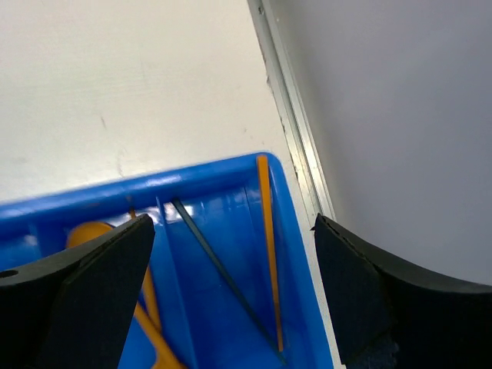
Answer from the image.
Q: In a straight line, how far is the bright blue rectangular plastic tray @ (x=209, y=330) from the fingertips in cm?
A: About 17.0 centimetres straight-line.
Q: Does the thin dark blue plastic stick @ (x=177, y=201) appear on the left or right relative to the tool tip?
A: Left, I think.
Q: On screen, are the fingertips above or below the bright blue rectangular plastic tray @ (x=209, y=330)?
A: The fingertips appear above the bright blue rectangular plastic tray @ (x=209, y=330) in the picture.
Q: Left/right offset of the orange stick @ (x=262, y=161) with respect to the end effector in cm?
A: Maybe 1.7 centimetres to the right.
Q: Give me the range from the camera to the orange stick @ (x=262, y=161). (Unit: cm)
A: It's roughly 21.6 centimetres from the lens.
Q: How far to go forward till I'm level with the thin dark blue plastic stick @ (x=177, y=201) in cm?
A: Roughly 8.2 centimetres.
